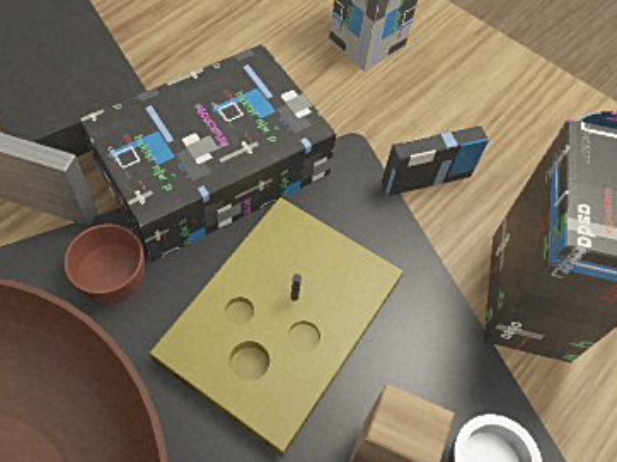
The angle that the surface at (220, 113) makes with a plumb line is 90°.
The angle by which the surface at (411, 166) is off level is 89°.
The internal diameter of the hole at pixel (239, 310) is 0.6 inches.
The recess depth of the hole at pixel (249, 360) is 0.4 inches.
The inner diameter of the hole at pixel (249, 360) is 0.8 inches.
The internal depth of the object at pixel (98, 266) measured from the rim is 0.7 inches.
